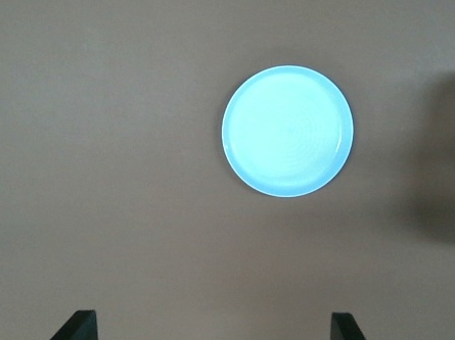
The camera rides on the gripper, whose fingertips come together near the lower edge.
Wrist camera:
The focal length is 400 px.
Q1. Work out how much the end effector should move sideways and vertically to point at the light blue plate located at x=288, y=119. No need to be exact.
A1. 0.08 m right and 0.12 m up should do it.

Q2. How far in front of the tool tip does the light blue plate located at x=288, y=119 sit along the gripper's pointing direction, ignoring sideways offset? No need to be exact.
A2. Approximately 0.42 m.

